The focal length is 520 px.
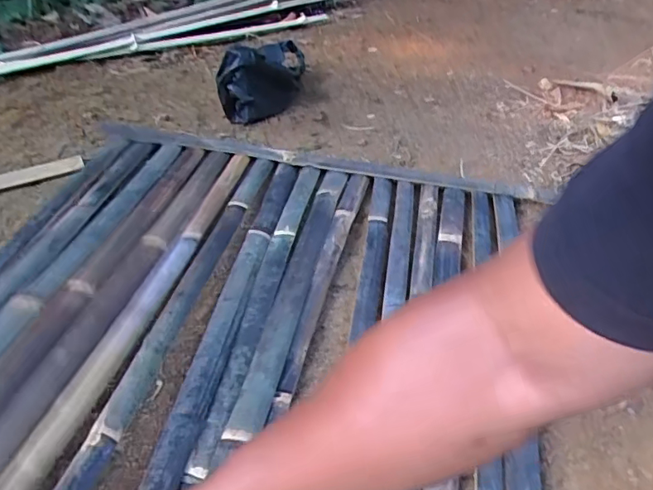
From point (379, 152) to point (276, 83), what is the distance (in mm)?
280

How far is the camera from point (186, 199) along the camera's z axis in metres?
0.91

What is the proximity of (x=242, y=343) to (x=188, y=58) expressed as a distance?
1003 millimetres

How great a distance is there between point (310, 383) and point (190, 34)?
3.977 feet

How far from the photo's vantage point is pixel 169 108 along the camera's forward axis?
3.946 ft

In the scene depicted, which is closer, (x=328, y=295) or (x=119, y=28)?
(x=328, y=295)

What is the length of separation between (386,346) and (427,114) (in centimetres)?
105.3

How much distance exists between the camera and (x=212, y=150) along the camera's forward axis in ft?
3.43

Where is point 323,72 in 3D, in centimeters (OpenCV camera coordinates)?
(-0.9, -44.8, 135.9)

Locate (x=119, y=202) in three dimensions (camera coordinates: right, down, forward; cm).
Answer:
(-35.8, -7.4, 90.5)

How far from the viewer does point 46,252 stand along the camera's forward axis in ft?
2.61

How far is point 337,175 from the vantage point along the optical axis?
1.00 metres

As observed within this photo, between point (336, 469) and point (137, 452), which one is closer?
point (336, 469)

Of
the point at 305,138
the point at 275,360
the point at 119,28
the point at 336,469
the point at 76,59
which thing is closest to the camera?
the point at 336,469

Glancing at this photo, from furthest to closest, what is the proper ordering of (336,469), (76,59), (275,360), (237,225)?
1. (76,59)
2. (237,225)
3. (275,360)
4. (336,469)

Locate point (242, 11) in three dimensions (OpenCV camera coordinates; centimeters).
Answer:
(-26.5, -74.2, 166.1)

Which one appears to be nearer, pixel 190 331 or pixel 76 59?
pixel 190 331

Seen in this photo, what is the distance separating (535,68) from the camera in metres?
1.47

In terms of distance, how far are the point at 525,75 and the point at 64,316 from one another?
51.68 inches

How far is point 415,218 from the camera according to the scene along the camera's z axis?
0.93 metres

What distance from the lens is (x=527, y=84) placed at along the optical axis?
1421 mm

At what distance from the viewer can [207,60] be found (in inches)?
55.68

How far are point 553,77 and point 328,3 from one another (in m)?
0.84
